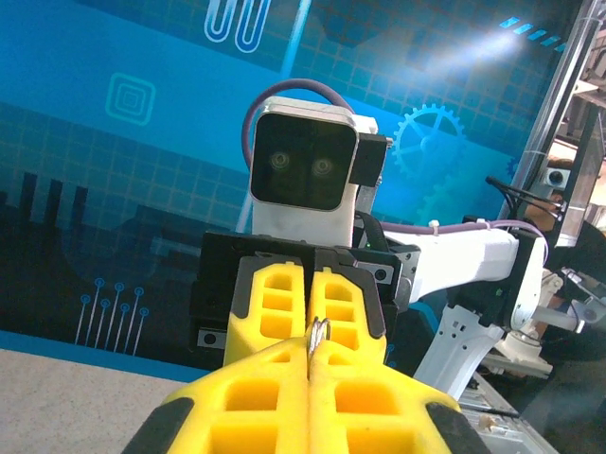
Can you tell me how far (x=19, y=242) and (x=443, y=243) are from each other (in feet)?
2.35

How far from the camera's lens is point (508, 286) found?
1.388 feet

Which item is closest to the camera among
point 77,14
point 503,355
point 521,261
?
point 521,261

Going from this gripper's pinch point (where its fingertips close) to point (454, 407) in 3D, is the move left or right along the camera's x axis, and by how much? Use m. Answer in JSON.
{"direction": "right", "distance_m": 0.024}

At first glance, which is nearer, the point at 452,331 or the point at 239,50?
the point at 452,331

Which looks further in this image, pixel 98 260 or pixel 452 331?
pixel 98 260

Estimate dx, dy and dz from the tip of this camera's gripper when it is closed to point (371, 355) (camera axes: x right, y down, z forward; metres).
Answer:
(0.020, 0.006, 0.020)

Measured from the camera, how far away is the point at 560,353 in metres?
1.26

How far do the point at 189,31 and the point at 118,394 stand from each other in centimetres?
62.3

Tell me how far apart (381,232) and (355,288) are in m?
0.13

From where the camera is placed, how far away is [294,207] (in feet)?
0.58

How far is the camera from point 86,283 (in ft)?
2.26

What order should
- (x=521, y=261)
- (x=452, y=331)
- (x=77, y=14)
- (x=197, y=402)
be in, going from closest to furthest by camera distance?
1. (x=197, y=402)
2. (x=521, y=261)
3. (x=452, y=331)
4. (x=77, y=14)

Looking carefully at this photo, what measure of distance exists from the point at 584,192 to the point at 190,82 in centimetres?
74.7

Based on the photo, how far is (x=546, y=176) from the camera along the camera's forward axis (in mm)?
723

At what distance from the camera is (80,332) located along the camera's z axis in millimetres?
708

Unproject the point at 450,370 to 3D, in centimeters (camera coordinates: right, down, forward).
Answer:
(18.6, 18.2, 46.3)

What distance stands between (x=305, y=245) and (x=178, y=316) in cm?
63.2

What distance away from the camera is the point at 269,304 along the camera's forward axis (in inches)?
5.13

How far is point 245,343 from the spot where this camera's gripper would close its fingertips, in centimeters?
2.4

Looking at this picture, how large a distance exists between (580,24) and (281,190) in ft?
2.77

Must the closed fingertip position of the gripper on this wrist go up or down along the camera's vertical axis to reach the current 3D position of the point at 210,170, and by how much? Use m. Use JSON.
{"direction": "up", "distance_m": 0.137}

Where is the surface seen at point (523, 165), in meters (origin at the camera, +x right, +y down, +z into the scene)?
(0.449, -0.125, 0.745)

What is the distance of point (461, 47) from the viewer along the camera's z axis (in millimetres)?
694

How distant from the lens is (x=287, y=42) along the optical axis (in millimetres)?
648

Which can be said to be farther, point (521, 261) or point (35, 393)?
point (35, 393)

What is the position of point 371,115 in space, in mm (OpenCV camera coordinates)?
(130, -209, 696)
